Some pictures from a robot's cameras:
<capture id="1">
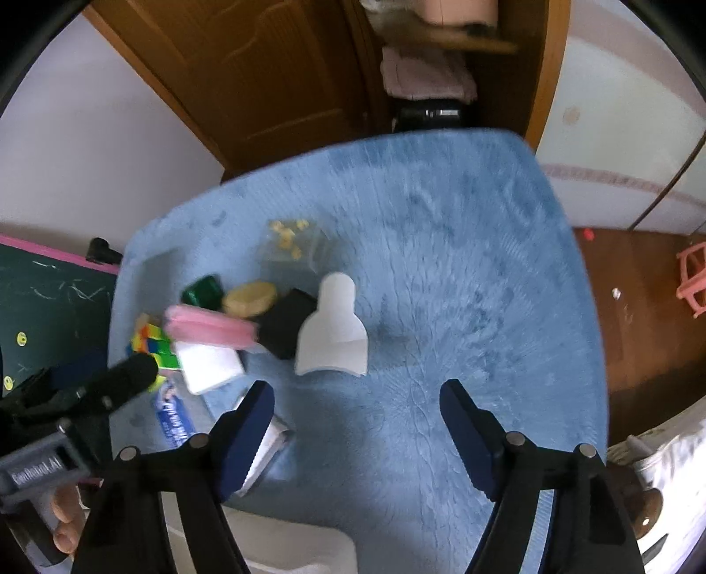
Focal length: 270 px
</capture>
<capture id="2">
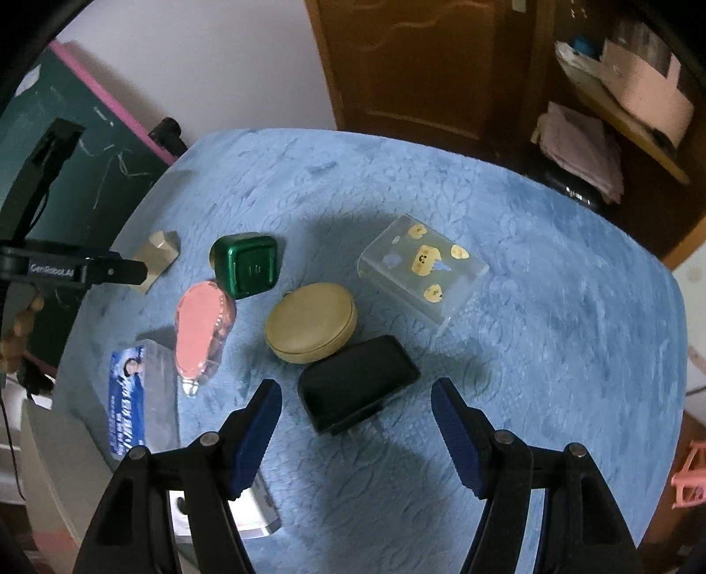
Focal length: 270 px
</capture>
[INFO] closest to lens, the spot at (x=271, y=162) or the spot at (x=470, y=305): the spot at (x=470, y=305)
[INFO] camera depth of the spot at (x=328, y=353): 14.0 centimetres
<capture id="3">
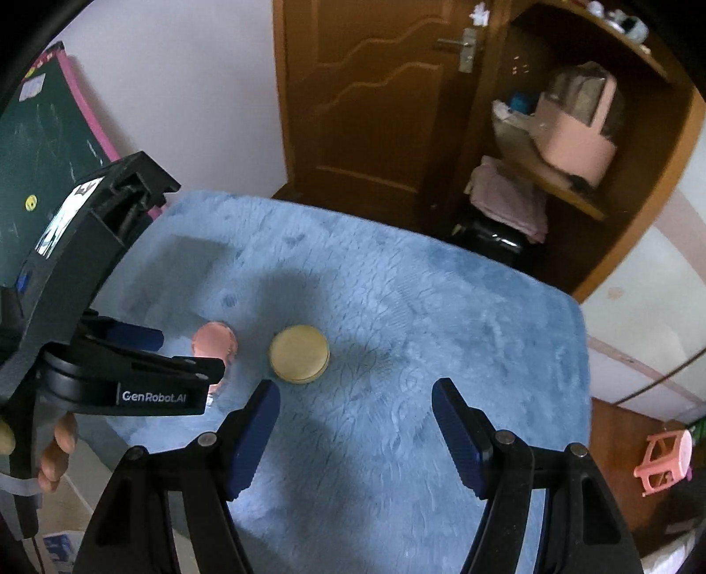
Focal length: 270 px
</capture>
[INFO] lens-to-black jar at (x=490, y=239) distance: 77.0 centimetres
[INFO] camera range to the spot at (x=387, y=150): 104.2 centimetres
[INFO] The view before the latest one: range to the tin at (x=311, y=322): 14.7 centimetres
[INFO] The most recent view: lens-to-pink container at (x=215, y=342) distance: 22.8 centimetres
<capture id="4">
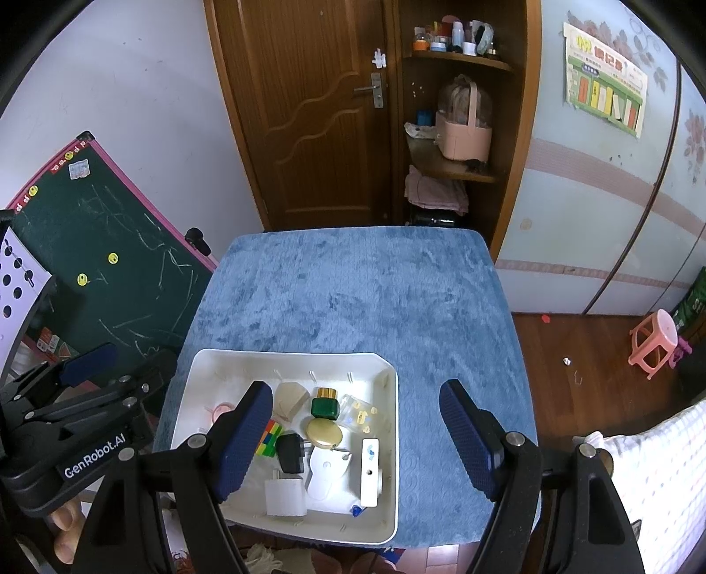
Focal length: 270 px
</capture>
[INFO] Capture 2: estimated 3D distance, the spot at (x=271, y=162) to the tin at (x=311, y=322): 19.0 centimetres
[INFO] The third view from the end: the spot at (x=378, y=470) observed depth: 12.9 centimetres
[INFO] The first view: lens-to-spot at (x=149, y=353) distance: 21.9 centimetres
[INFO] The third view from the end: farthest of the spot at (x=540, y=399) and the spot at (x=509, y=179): the spot at (x=509, y=179)
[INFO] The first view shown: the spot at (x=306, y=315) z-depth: 22.0 centimetres
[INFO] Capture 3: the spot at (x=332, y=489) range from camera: 18.2 centimetres
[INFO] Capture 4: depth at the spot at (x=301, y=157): 130.3 centimetres
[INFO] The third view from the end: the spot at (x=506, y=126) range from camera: 75.1 centimetres
